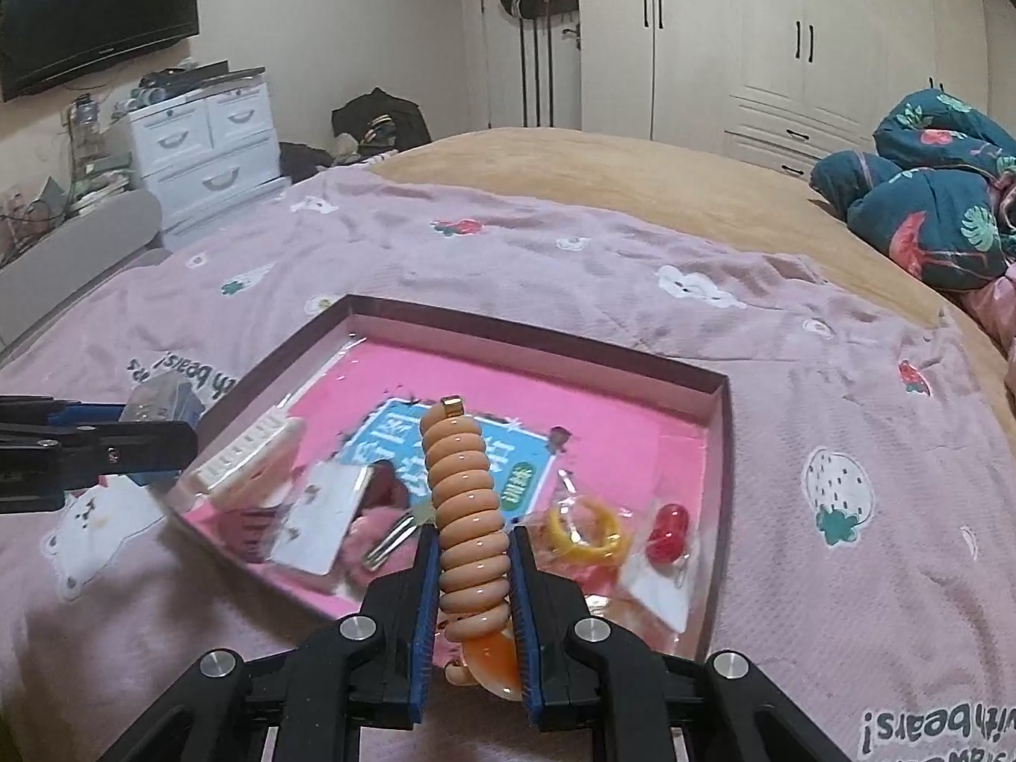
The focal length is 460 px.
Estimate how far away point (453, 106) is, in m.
2.610
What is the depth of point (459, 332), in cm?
34.3
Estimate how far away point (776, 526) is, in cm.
21.5
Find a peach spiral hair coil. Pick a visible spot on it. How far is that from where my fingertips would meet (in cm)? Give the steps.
Where the fingertips would meet: at (477, 554), depth ≈ 12.9 cm
Peach spiral hair coil: at (475, 565), depth ≈ 10.5 cm
Ahead = object depth - fingertip depth = 10.5 - 12.9 = -2.4 cm
Right of the fingertips ≈ -0.1 cm
Down from the fingertips ≈ -0.4 cm
Total distance = √(ahead² + right² + down²) = √((-2.4)² + (-0.1)² + (-0.4)²) = 2.4 cm
